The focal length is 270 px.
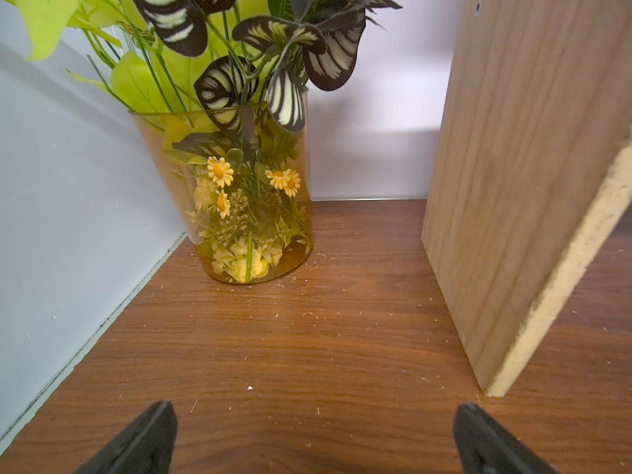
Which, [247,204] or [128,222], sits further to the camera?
[128,222]

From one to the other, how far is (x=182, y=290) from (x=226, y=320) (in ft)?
0.266

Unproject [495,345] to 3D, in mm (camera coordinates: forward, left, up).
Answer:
(171, -120, -68)

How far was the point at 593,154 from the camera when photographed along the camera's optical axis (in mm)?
107

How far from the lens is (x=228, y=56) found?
0.202m

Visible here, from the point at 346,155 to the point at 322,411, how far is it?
14.22 inches

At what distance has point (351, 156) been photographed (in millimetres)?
449

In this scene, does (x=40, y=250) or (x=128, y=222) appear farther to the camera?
(x=128, y=222)

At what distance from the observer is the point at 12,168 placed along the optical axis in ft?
0.789

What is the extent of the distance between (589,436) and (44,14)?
37.0cm

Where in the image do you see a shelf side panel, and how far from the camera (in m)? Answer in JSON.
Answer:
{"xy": [538, 185], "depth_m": 0.137}

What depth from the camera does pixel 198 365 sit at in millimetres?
226

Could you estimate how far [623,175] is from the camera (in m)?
0.099

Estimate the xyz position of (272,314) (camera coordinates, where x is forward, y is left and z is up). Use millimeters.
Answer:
(265, 43, -74)

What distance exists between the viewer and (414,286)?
27.9 centimetres

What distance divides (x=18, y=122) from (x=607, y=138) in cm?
40.2

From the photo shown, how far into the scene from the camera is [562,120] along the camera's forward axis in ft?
0.407

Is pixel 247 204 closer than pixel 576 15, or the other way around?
pixel 576 15
